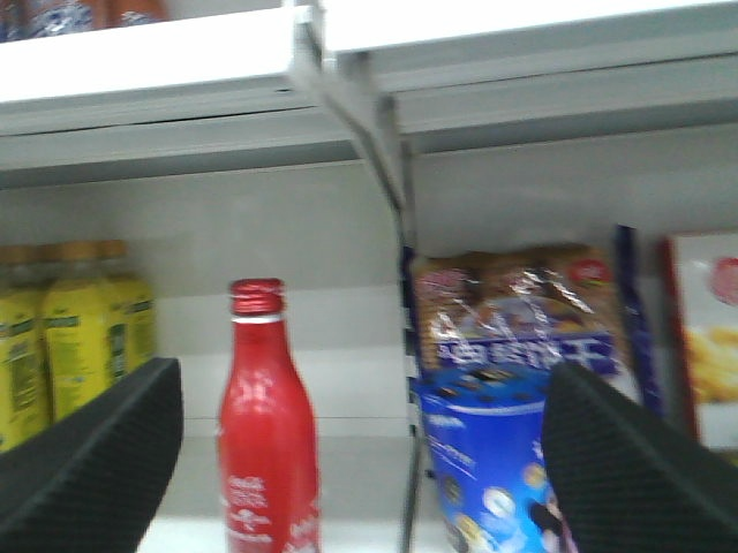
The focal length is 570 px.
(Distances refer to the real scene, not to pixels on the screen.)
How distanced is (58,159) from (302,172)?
8.71 inches

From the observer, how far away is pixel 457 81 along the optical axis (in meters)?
0.313

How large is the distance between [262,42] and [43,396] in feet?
1.338

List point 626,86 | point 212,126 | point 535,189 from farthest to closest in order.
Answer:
point 535,189 > point 212,126 > point 626,86

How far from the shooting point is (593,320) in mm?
467

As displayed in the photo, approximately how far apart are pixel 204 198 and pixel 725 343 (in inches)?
19.58

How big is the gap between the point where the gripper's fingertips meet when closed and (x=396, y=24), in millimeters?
158

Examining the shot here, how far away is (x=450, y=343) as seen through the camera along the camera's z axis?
0.487 m

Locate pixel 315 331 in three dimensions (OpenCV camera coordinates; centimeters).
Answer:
(-5.5, 7.5, 59.3)

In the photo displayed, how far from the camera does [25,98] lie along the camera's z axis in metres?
0.253

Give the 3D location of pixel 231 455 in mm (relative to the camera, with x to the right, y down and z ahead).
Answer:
(-69, 99, 289)

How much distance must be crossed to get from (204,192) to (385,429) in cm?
31.0

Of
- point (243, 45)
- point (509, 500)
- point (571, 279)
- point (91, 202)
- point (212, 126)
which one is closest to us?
point (243, 45)

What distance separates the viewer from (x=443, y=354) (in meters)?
0.487

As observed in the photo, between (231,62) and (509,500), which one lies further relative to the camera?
(509,500)

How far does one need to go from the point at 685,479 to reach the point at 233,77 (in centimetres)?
21.6

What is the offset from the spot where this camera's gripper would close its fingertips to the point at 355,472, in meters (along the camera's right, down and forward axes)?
(-0.011, 0.157, 0.378)

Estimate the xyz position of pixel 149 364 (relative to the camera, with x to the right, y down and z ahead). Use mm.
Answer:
(-41, 20, 109)

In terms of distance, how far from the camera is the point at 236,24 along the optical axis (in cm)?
23.9

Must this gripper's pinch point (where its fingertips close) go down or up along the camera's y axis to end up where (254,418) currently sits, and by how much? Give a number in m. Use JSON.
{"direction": "down", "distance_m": 0.050}

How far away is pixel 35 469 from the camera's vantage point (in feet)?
0.244

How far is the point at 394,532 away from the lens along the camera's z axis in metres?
0.397

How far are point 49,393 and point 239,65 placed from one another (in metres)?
0.401

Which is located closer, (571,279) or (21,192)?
(571,279)

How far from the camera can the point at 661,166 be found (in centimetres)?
52.1

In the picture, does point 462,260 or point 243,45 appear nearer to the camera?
point 243,45

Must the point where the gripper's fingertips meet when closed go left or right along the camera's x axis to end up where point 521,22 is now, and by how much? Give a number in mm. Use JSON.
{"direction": "right", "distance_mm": 58}
